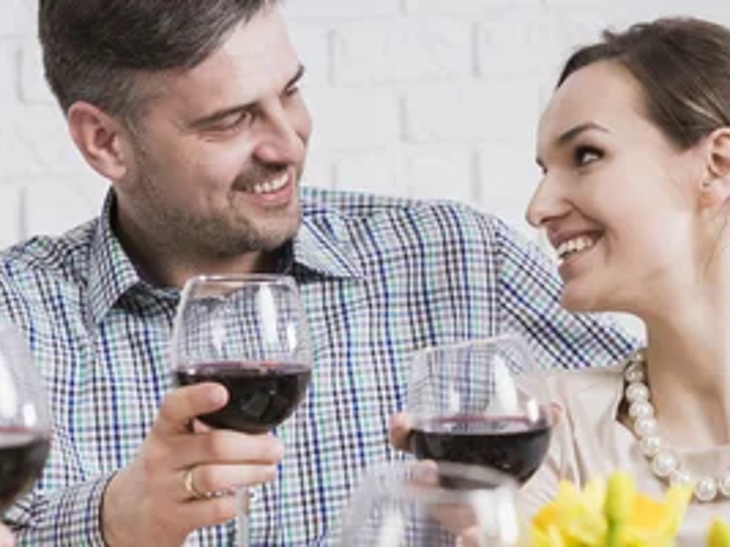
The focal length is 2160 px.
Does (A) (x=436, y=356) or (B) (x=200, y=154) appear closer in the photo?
(A) (x=436, y=356)

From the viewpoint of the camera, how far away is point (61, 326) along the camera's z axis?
2573mm

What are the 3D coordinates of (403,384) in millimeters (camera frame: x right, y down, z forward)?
(47, 136, 2650)

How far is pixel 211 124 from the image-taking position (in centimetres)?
262

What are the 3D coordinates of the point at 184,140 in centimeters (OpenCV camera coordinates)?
(-22, -16, 263)

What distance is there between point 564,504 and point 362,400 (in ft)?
4.06

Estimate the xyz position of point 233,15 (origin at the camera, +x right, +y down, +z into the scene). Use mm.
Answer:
(-157, -309, 2577)

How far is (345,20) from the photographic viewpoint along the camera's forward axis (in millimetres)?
2984

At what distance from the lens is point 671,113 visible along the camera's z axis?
7.51ft

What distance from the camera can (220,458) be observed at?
1829 millimetres

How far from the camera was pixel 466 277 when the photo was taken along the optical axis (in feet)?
8.74

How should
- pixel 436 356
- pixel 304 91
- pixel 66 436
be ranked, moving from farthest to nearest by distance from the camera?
pixel 304 91 > pixel 66 436 > pixel 436 356

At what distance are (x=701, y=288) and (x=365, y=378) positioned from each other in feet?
1.60

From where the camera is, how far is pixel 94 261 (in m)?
2.61

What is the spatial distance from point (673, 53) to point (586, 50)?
11 centimetres

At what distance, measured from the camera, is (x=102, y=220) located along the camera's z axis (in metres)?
2.66

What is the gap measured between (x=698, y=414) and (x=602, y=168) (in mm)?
283

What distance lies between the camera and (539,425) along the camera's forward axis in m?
1.77

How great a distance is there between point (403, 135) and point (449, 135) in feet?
0.24

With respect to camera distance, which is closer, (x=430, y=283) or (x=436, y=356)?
(x=436, y=356)

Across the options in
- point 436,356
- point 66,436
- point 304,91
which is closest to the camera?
point 436,356

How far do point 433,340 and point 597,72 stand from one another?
0.49 metres
